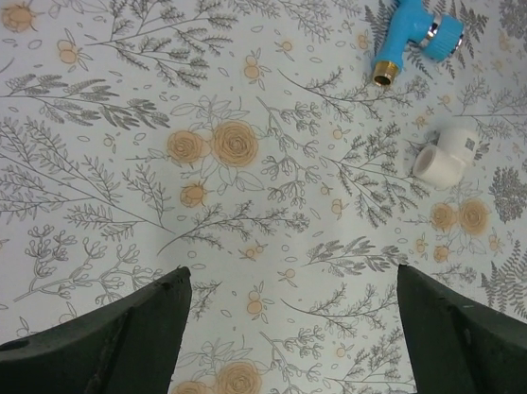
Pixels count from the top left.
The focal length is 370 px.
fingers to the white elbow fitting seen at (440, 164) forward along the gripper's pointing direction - 185mm
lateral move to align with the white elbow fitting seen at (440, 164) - Right 135mm
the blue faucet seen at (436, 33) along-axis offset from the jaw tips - 282mm
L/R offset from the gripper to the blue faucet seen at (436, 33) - Right 134mm
